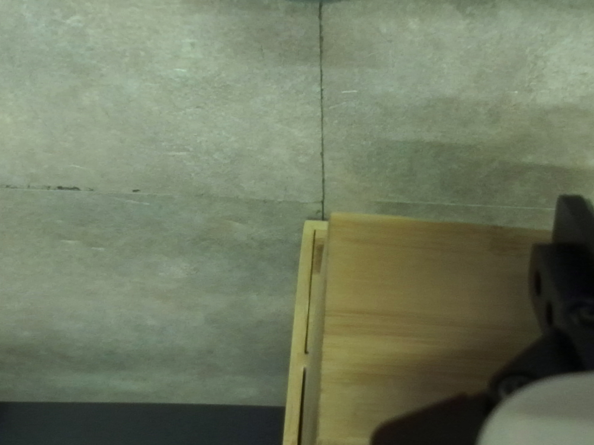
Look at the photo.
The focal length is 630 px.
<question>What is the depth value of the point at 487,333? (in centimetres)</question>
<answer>about 17.4 cm</answer>
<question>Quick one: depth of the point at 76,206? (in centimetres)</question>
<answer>about 35.3 cm</answer>
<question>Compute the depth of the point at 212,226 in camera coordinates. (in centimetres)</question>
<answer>about 35.9 cm</answer>
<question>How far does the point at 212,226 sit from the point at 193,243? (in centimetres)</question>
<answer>about 2.2 cm</answer>
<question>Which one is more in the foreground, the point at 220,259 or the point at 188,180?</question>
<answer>the point at 188,180</answer>
